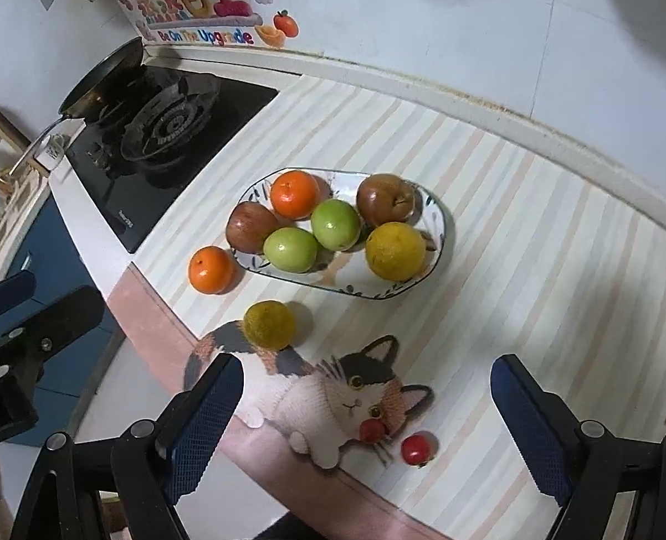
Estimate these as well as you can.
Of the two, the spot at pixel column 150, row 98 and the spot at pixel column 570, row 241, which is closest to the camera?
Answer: The spot at pixel column 570, row 241.
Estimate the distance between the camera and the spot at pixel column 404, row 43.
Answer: 40.6 cm.
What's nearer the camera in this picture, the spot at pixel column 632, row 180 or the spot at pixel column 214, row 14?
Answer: The spot at pixel column 632, row 180.
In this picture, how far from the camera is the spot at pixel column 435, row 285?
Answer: 37.3 cm.
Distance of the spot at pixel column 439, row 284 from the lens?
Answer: 37.2 cm.
